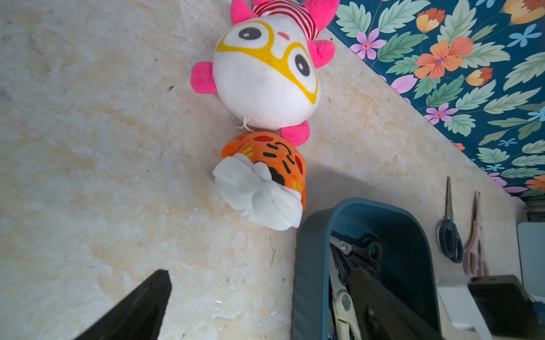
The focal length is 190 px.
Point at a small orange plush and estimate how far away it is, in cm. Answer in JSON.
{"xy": [264, 146], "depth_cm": 18.5}
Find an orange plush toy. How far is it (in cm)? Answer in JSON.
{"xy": [260, 174], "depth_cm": 16.3}
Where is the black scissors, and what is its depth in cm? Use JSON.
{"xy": [451, 243], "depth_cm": 35.6}
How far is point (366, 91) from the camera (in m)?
0.365
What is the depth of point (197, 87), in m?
0.194
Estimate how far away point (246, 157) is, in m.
0.177
